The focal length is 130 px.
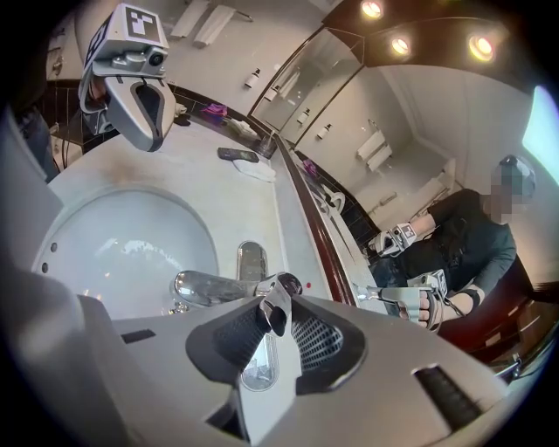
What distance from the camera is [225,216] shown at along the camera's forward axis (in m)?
0.301

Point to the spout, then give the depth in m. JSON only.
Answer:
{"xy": [203, 287], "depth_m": 0.109}

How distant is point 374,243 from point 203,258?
21.38 inches

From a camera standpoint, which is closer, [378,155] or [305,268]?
[305,268]

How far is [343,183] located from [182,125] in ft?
5.605

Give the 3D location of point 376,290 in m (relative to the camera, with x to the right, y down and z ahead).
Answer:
(0.210, 0.144, 0.233)

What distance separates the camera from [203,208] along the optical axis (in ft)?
0.902

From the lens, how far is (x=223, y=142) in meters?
0.550

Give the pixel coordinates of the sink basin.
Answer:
(114, 237)

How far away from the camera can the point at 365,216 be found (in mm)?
1554

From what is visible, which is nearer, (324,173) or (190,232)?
(190,232)

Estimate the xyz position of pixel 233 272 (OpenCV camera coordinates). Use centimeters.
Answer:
(-8.7, 8.9, 22.8)

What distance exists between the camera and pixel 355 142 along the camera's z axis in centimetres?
116.7

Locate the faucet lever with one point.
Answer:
[281,287]

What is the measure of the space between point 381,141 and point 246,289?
1776 mm

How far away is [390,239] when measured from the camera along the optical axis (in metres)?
0.399

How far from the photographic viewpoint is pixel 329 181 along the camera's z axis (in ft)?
5.004

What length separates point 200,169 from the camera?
1.132 feet

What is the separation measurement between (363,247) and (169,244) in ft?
7.117

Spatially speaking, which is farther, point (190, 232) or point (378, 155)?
point (378, 155)
